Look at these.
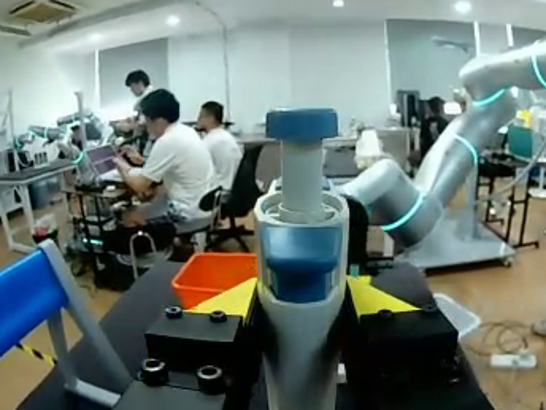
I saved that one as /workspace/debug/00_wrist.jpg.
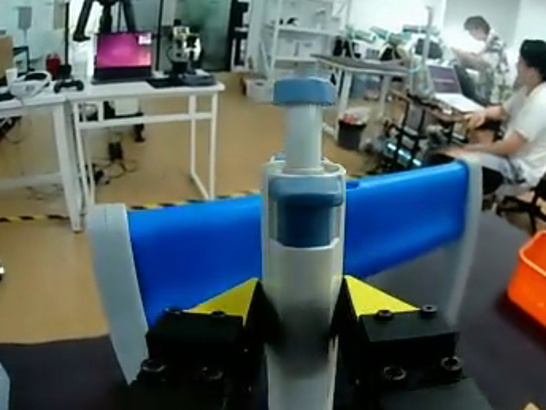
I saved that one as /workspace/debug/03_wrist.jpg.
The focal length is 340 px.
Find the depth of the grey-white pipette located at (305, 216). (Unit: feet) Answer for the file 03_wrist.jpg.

0.3

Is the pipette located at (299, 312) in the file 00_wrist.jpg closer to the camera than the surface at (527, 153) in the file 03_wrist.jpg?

yes

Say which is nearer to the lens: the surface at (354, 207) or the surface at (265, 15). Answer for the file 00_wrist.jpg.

surface at (354, 207)

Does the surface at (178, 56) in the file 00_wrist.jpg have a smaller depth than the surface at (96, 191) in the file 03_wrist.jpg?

no

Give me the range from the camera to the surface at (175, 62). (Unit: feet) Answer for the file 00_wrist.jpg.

17.2

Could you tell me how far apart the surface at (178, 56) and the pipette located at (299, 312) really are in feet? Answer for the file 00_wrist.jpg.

19.4

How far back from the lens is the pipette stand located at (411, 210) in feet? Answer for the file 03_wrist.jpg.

0.8

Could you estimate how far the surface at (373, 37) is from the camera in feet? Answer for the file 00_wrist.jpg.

15.4

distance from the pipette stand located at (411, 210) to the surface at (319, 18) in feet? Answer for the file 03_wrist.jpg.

16.1

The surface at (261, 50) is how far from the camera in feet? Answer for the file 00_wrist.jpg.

16.3

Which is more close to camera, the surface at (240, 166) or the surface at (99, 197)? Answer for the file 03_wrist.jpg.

surface at (99, 197)

